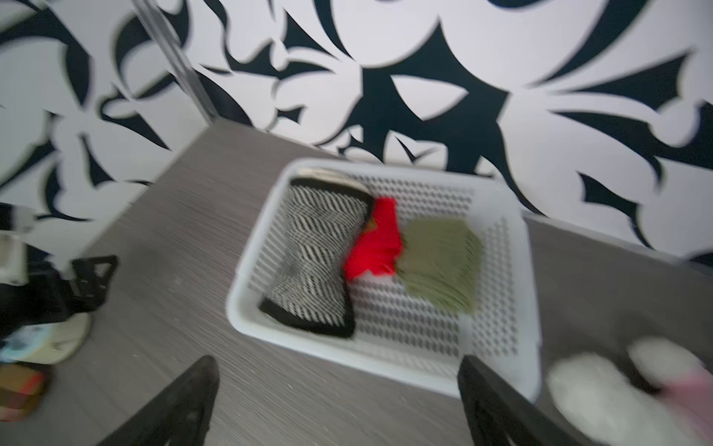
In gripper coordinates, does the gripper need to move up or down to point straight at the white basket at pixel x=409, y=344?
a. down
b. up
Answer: a
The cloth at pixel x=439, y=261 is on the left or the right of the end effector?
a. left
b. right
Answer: b
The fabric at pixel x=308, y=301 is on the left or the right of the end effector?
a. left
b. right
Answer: a
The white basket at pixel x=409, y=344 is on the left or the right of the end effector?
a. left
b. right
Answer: b
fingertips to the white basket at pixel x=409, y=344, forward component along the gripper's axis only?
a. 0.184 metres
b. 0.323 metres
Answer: a
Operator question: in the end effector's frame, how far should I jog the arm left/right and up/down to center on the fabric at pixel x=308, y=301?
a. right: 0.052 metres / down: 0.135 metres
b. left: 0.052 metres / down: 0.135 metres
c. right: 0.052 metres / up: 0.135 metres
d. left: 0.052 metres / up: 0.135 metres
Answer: b
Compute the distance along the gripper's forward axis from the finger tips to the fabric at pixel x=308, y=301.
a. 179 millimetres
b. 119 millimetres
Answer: a
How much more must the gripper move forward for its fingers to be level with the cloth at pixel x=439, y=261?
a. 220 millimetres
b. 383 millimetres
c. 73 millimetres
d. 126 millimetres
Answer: a
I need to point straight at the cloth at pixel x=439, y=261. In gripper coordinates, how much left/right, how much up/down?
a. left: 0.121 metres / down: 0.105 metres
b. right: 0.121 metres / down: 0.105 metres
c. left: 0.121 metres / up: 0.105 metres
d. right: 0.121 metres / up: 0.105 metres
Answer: b
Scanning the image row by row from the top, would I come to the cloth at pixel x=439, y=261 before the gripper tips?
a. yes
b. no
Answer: a
